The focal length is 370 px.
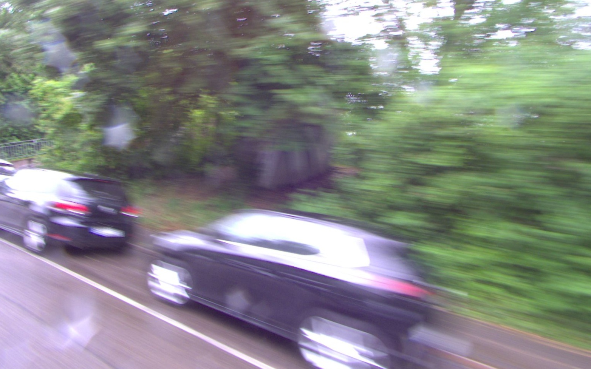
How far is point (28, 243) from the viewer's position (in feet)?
20.3

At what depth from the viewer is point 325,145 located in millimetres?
14601

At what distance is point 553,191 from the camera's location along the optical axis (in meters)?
5.71

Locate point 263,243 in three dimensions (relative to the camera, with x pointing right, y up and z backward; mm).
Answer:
(-354, -635, -4137)

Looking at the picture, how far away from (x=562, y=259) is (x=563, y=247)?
1.18 ft

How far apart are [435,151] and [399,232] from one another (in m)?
1.64

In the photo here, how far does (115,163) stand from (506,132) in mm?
13497

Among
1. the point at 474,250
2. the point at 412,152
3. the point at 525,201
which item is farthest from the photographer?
the point at 412,152

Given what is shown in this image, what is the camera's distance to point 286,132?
9.18 m

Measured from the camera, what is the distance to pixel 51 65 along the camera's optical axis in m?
8.38

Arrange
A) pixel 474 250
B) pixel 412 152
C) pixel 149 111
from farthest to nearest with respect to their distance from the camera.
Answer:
pixel 149 111 → pixel 412 152 → pixel 474 250

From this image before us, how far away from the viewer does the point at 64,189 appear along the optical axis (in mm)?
6245

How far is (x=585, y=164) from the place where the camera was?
528 cm

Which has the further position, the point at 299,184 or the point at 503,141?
the point at 299,184

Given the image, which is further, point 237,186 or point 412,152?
point 237,186

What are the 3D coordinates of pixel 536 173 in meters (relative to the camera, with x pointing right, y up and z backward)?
(4.06, 0.18, -6.32)

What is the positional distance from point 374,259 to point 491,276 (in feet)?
12.0

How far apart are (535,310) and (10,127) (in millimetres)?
22896

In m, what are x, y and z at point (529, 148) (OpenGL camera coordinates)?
(3.71, 0.54, -5.96)

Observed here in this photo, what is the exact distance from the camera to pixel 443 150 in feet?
24.8

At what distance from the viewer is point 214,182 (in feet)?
44.9

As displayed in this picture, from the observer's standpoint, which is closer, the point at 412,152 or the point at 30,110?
the point at 412,152

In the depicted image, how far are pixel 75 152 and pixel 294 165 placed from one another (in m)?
8.58
